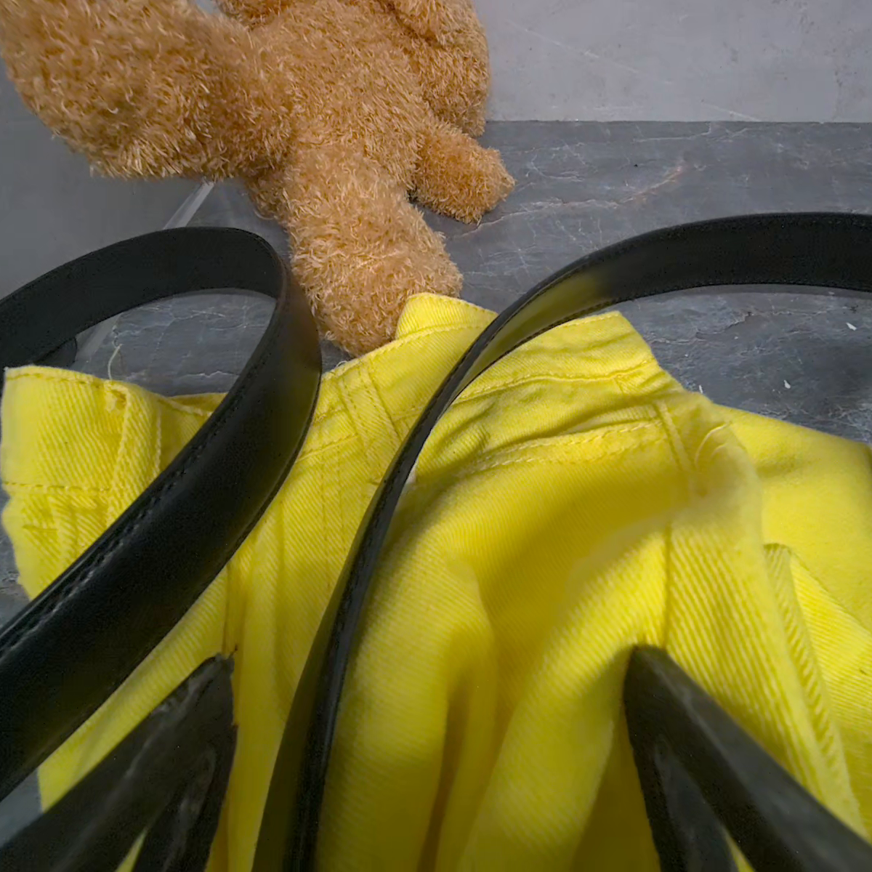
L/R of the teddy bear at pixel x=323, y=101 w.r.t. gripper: Left.
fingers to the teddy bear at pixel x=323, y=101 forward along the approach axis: 228 millimeters.
